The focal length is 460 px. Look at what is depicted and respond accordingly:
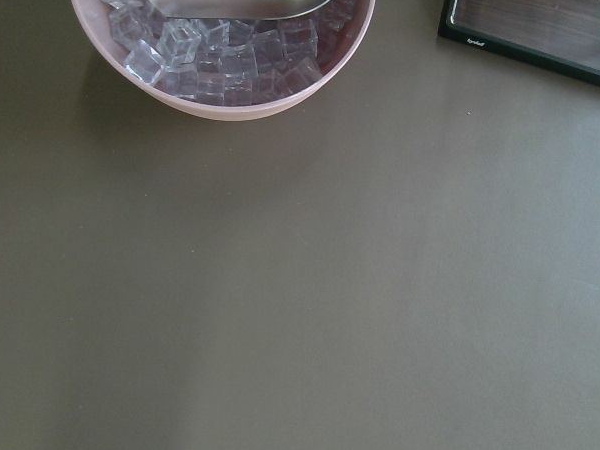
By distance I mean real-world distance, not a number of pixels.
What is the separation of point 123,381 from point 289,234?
167mm

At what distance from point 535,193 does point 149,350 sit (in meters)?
0.348

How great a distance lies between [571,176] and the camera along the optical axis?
409mm

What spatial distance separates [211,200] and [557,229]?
0.299 meters

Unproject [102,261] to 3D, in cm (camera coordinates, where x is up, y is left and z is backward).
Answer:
(-2.8, 15.2, -35.8)

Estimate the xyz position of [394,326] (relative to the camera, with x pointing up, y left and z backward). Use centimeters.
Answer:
(-8.3, -7.7, -37.6)

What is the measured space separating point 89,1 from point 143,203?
145 mm

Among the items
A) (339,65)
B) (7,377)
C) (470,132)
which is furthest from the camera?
(470,132)

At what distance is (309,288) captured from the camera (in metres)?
0.373

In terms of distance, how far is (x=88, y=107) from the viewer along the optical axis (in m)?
0.370

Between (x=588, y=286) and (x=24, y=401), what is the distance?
46.2cm

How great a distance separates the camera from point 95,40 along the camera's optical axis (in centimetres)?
28.4

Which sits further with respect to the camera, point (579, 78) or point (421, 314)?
point (579, 78)

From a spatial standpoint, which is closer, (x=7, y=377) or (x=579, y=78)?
(x=7, y=377)

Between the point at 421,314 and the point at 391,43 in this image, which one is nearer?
the point at 421,314

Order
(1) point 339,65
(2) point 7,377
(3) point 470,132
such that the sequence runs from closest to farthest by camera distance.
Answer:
(1) point 339,65, (2) point 7,377, (3) point 470,132

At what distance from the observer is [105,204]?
0.363 meters

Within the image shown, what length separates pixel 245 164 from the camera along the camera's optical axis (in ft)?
1.244

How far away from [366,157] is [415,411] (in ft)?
0.690

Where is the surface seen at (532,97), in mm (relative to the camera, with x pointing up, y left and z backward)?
(116, -211, -414)

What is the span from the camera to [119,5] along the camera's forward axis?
0.322m

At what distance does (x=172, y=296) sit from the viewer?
360mm

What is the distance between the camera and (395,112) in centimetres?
39.8
